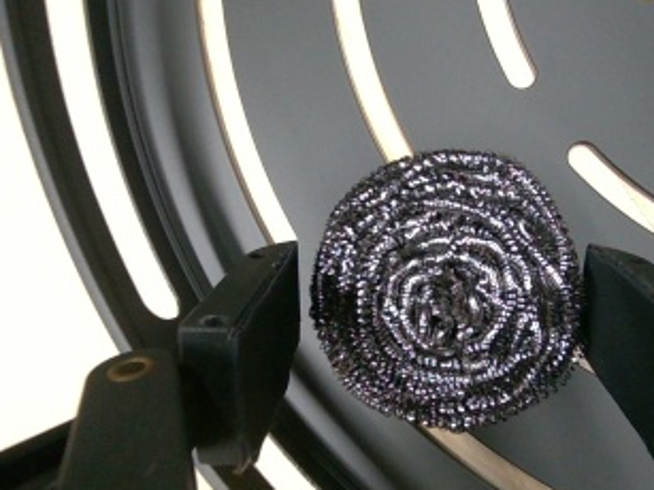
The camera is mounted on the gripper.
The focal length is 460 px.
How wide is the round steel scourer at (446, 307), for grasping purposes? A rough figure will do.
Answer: 2 inches
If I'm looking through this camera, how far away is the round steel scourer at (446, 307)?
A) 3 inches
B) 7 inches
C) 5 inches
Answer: A) 3 inches
